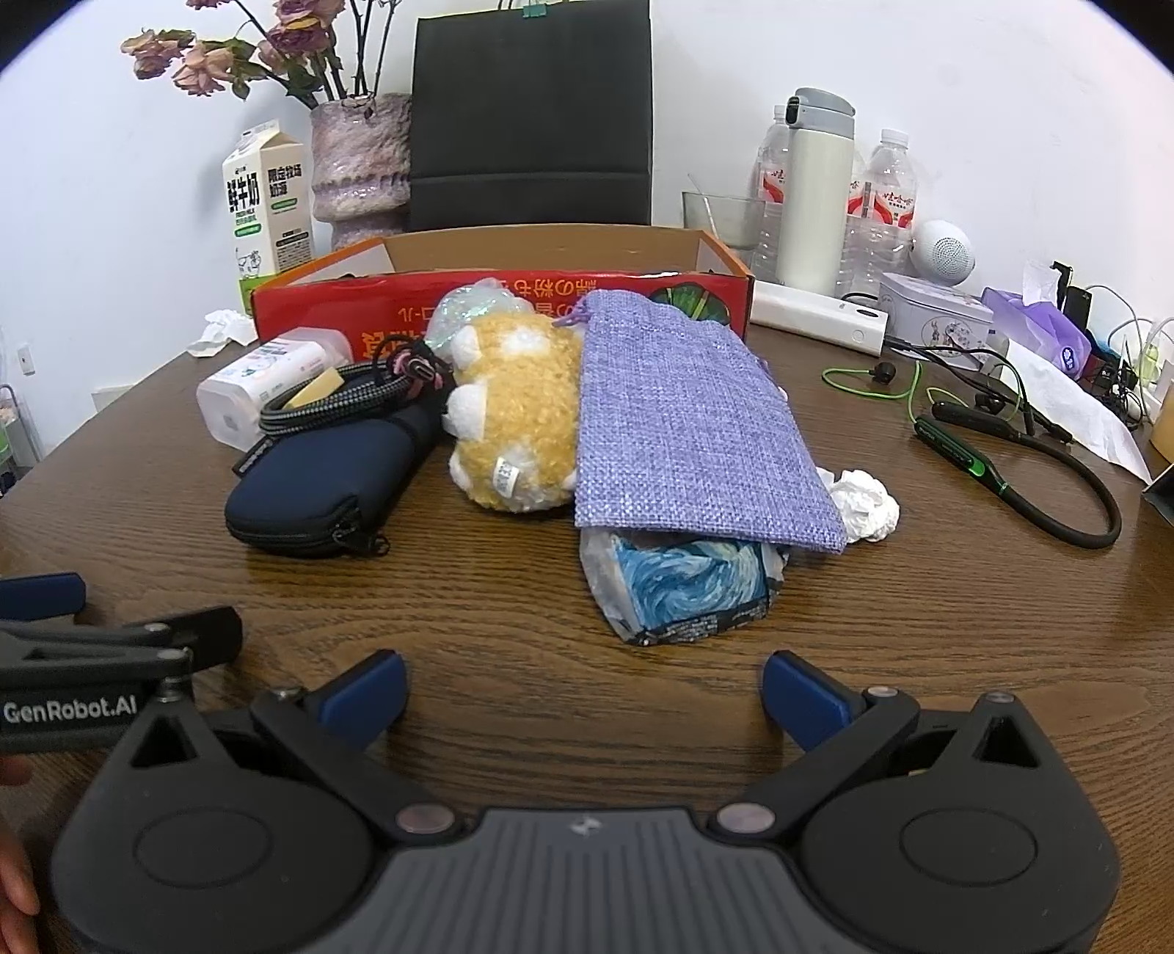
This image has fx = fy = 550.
1. Does the white flask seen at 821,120 lie within pixel columns width / 2 to width?
yes
2. If a flashlight at the plush toy were aimed straight at the white flask, which way across the photo would its beam point, right or left?
right
3. Would the NumPy slice img[:, :img.shape[1] // 2] include the part of the red cardboard box seen at 376,286?
yes
